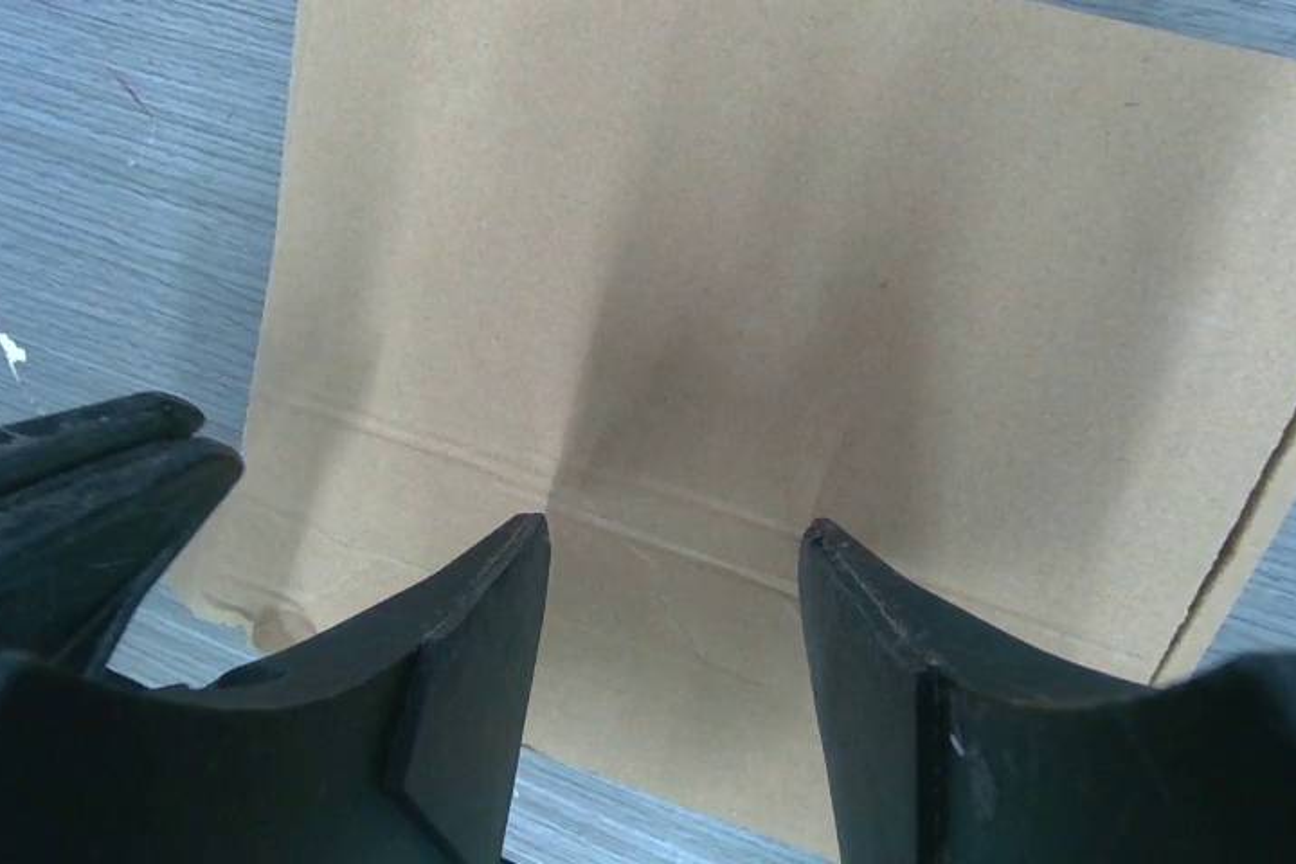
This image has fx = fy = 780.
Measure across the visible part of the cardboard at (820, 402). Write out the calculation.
Real size ≈ 20.3 cm
Endpoints: (272, 280), (1284, 507)
Size in the image = √((1284 − 272)² + (507 − 280)²) = 1037 px
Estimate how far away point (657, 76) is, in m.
0.14
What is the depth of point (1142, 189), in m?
0.13
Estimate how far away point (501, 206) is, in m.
0.15
